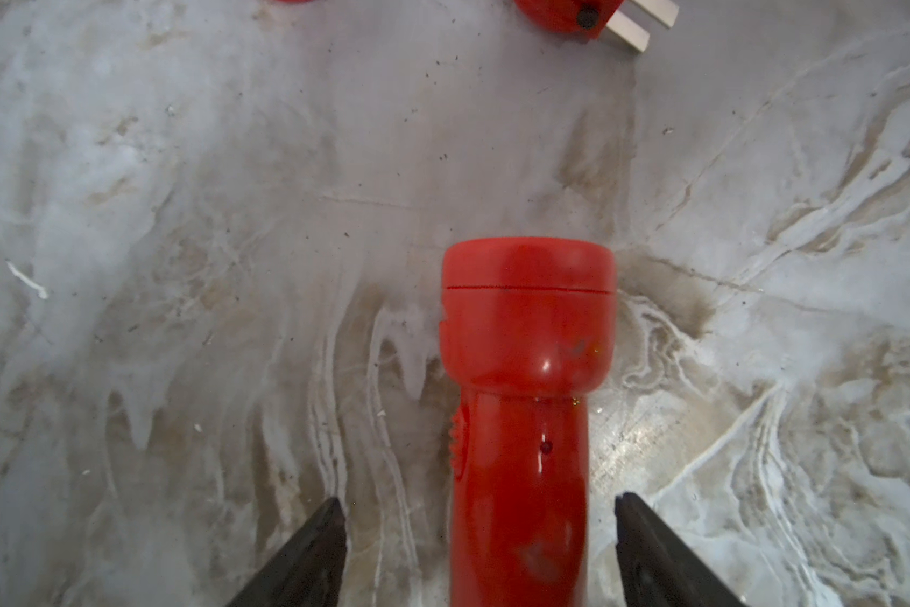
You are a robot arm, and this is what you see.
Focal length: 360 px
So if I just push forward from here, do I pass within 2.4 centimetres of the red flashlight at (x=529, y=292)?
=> No.
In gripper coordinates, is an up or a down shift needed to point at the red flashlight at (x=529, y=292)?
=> It's up in the gripper's frame.
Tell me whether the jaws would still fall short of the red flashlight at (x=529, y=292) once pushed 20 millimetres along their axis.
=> No.
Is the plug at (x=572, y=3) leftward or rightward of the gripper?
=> For the plug at (x=572, y=3), it's right.
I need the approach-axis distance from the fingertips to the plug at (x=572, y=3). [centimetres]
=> 7.4 centimetres.
